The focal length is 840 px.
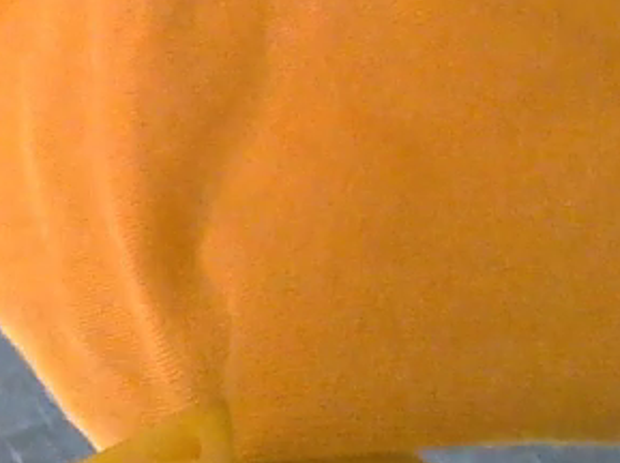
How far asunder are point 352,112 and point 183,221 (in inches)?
1.37

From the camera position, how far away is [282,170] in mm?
142

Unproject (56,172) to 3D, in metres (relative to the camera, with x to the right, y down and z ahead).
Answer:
(-0.051, -0.012, 0.164)

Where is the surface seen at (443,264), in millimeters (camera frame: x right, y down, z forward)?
(21, 5, 137)

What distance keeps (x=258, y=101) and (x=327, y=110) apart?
0.041 ft

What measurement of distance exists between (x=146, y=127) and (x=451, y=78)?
54 millimetres

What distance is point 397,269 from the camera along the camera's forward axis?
0.443 ft

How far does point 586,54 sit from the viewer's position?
0.14m

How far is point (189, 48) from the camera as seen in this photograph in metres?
0.15

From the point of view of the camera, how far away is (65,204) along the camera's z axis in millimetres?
162

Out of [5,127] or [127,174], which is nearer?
[127,174]

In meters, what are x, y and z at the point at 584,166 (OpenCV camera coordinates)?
(0.046, -0.011, 0.144)

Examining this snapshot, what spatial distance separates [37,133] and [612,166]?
111mm

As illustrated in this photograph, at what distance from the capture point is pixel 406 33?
0.477ft

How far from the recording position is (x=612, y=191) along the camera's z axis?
144 mm

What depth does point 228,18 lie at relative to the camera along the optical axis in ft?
0.48

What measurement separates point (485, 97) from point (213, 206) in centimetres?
5.0

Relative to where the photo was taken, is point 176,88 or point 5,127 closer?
point 176,88

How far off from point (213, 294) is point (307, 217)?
20 millimetres

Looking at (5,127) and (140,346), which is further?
(5,127)

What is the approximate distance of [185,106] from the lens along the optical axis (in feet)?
0.48
